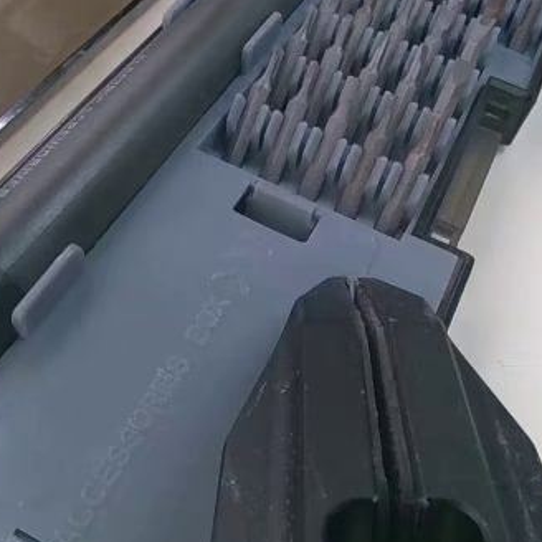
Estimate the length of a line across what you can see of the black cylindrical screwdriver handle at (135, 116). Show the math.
Physical size ≈ 1.6 cm
Edges: (103, 89), (173, 149)
Apparent size = √((173 − 103)² + (149 − 89)²) = 92 px
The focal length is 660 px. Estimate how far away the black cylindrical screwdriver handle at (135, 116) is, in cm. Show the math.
Distance from the camera = focal length × physical size / apparent size = 660 × 1.6 / 92 = 11.5 cm
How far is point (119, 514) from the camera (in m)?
0.084
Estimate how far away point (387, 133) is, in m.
0.121
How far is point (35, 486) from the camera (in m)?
0.085
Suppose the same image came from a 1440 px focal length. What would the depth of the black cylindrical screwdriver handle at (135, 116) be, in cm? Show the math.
Distance from the camera = focal length × physical size / apparent size = 1440 × 1.6 / 92 = 25.0 cm
